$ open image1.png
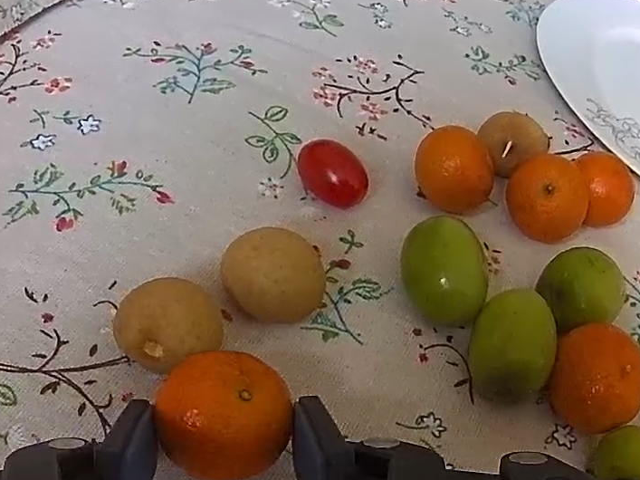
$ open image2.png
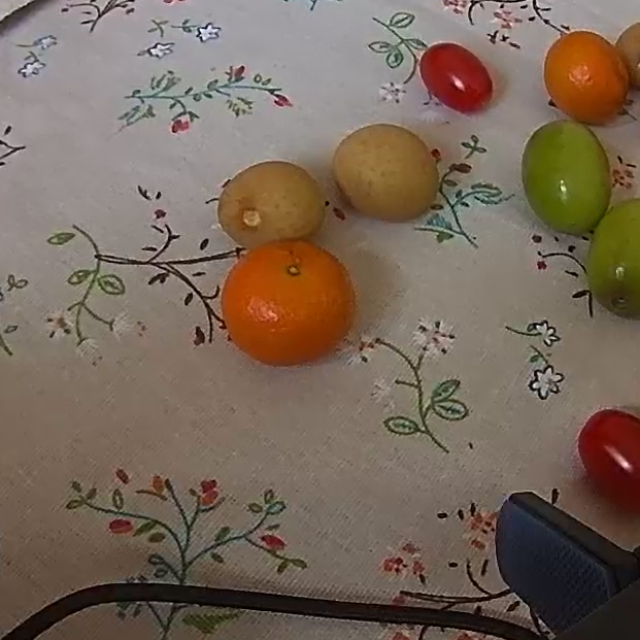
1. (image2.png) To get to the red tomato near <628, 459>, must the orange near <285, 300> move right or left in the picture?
right
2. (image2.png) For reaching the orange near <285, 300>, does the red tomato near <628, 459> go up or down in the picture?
up
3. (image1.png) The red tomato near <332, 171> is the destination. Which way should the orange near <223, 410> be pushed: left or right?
right
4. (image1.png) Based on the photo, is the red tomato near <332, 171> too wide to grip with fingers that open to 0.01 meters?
yep
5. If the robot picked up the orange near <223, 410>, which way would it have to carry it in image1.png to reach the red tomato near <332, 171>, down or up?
up
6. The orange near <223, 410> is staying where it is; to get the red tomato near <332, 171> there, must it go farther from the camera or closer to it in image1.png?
closer
